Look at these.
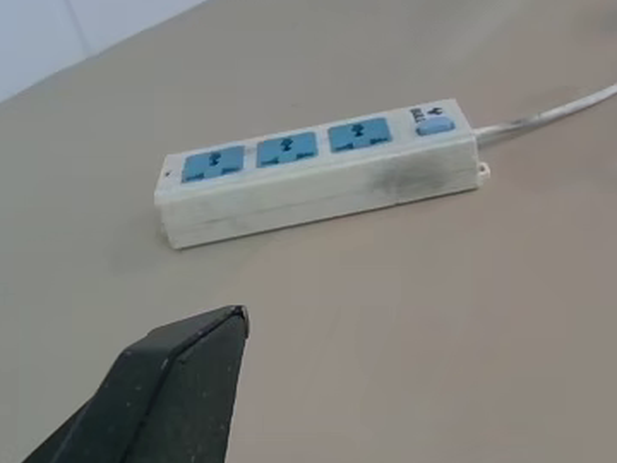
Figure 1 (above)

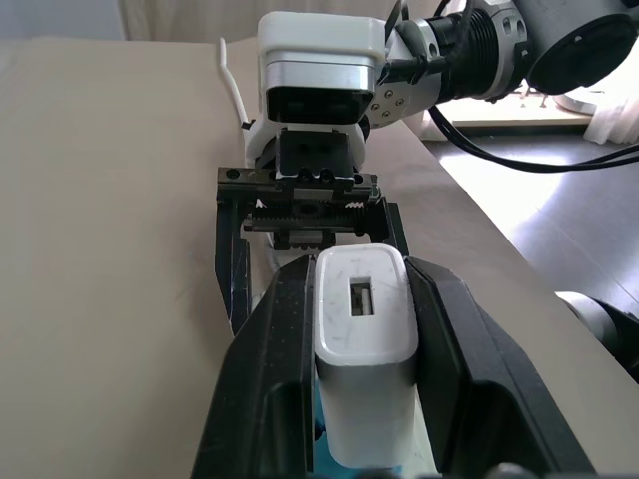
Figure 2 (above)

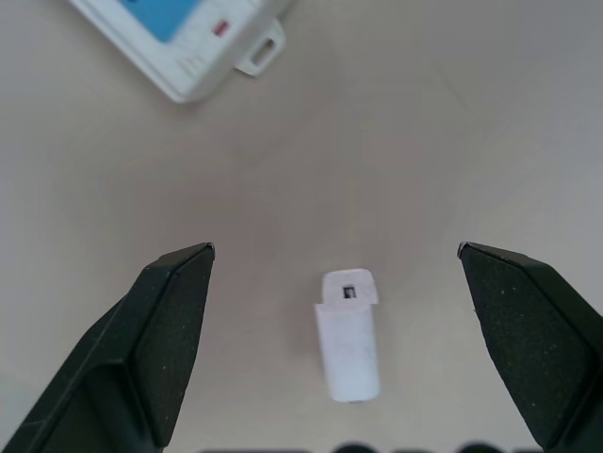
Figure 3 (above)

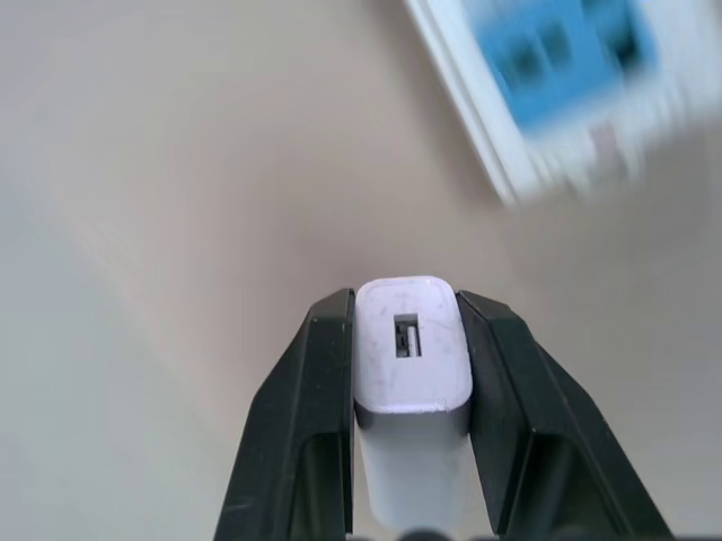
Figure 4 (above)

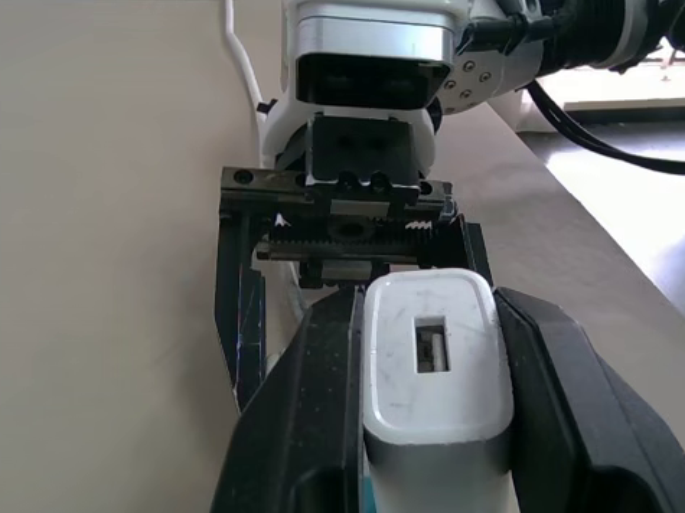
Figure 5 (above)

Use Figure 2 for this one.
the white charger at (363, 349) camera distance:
3.0 inches
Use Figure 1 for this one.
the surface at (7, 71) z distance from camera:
24.2 inches
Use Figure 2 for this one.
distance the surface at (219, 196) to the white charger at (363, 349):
4.6 inches
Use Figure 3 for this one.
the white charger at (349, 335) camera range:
6.0 inches
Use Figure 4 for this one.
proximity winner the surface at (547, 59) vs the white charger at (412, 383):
The white charger at (412, 383)
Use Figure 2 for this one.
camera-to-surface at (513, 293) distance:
8.9 inches
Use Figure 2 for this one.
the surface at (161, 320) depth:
7.8 inches
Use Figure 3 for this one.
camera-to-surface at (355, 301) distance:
6.1 inches
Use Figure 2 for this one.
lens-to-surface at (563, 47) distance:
9.5 inches
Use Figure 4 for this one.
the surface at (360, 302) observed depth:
3.9 inches
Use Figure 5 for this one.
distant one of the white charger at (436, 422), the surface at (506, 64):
The surface at (506, 64)
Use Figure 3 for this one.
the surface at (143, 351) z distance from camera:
2.4 inches
